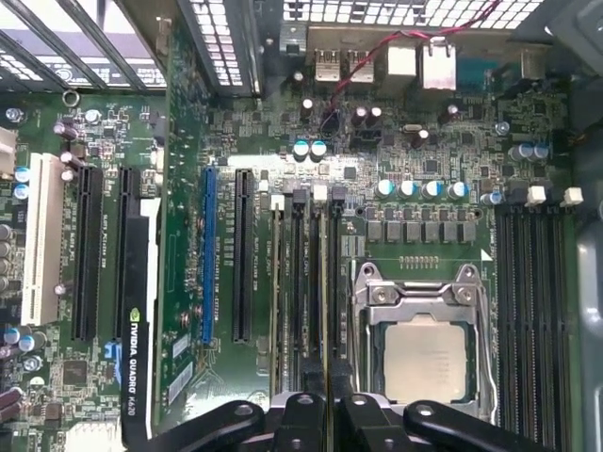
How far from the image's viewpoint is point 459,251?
8.11 inches

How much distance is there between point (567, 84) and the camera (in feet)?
0.708

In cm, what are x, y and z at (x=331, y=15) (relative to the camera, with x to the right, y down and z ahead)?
(1.4, -9.8, 16.8)

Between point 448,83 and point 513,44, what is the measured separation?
0.133ft

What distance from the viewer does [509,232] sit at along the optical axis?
0.674 feet

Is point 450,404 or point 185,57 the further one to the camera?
point 450,404

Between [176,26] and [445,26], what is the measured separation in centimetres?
12.2

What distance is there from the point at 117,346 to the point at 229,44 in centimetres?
14.9

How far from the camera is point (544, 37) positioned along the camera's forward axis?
0.180 m

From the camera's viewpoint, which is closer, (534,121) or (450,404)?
(450,404)

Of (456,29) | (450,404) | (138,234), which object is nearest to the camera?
(138,234)

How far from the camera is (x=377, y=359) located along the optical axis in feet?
0.642

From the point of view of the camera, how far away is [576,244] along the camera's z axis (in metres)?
0.210

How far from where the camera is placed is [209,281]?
19.0cm

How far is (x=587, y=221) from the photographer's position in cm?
20.5

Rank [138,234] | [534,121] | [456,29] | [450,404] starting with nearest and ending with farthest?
[138,234]
[456,29]
[450,404]
[534,121]

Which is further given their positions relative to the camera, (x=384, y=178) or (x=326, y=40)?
(x=384, y=178)

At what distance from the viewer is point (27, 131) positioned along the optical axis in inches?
7.90

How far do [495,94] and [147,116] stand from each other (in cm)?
19.7

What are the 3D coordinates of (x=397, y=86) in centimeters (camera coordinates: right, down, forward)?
(5.1, -7.7, 19.6)

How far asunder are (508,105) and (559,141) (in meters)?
0.036

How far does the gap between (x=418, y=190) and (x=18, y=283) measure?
0.220 m

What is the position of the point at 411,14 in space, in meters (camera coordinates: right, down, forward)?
(0.050, -0.098, 0.166)
